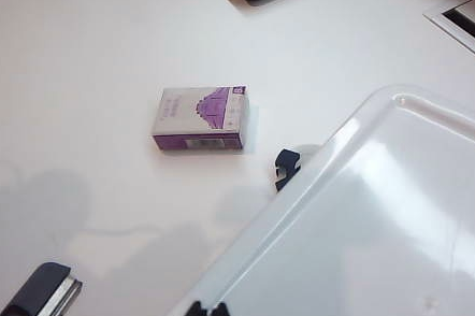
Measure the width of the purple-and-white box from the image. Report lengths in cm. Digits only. 5.3
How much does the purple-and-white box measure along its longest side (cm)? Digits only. 7.6
